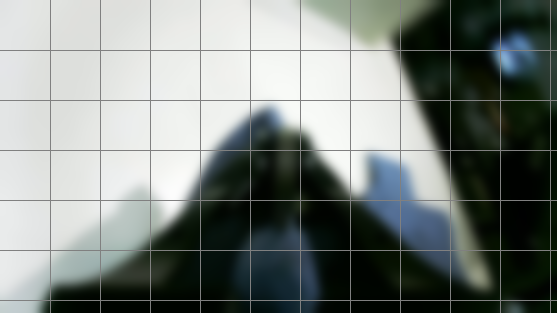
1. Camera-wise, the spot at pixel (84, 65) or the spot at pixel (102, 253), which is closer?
the spot at pixel (102, 253)
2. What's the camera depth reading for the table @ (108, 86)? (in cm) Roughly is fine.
22 cm
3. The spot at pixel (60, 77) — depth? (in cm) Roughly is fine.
20 cm
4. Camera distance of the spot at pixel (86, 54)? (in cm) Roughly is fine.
22 cm
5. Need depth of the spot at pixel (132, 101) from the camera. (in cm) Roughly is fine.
23 cm
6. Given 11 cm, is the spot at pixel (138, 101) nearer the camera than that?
no
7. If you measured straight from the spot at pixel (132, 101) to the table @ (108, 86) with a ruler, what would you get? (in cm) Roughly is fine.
2 cm
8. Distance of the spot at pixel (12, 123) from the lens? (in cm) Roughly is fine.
17 cm
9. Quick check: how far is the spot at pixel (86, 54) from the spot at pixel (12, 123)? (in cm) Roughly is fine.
9 cm
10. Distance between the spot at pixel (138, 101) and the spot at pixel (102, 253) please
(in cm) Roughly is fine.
14 cm
